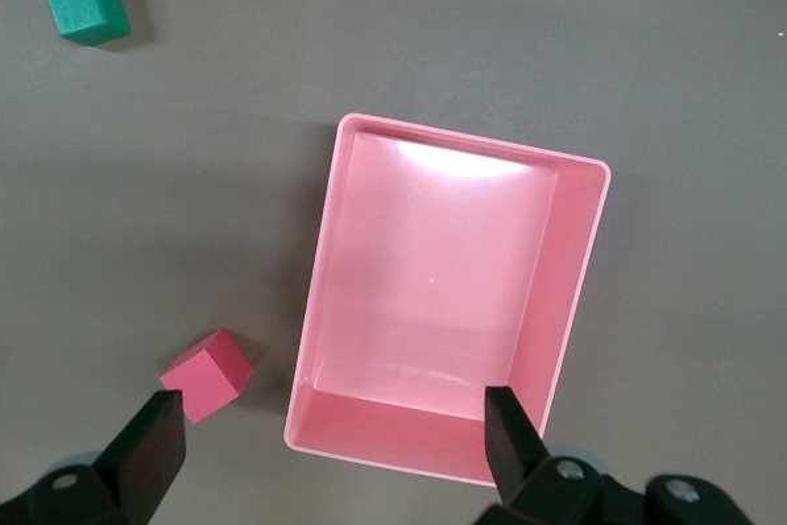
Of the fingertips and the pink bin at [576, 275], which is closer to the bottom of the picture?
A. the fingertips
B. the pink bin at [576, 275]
A
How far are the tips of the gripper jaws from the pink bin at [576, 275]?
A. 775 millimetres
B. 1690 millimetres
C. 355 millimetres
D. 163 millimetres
C
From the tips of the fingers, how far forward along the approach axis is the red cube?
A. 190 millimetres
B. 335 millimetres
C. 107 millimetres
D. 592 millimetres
B
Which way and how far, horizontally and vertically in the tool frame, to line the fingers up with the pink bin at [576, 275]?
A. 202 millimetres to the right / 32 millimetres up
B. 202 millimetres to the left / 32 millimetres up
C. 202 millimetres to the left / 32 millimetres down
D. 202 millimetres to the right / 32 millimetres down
D
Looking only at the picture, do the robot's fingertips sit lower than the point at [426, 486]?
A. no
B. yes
A
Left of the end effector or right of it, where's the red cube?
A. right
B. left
B
